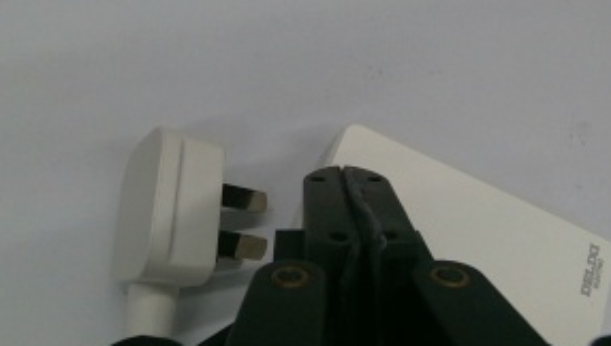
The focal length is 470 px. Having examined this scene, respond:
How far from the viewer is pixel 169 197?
0.334 feet

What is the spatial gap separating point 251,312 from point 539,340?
3.9 centimetres

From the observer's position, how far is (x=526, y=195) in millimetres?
155

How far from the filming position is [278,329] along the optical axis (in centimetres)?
6.1

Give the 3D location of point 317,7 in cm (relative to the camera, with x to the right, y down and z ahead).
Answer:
(0.4, -5.8, 16.6)

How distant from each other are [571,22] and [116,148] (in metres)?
0.17

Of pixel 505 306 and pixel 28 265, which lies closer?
pixel 505 306

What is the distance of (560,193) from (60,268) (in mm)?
159

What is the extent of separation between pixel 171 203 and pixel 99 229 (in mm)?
42

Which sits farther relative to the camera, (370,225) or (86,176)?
(86,176)

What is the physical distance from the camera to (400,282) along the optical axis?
7.7 cm

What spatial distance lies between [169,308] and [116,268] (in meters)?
0.02

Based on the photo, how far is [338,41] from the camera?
0.16 meters

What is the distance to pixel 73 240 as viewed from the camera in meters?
0.13

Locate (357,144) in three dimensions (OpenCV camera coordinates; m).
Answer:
(0.014, -0.008, 0.125)

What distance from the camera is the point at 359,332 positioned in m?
0.08

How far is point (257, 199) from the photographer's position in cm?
13.2

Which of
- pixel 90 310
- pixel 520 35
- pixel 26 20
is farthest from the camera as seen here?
pixel 520 35

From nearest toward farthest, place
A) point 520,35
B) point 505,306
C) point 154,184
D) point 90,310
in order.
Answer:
point 505,306
point 154,184
point 90,310
point 520,35

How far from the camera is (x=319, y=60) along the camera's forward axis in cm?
15.9

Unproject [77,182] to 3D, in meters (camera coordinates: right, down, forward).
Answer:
(-0.066, 0.003, 0.134)
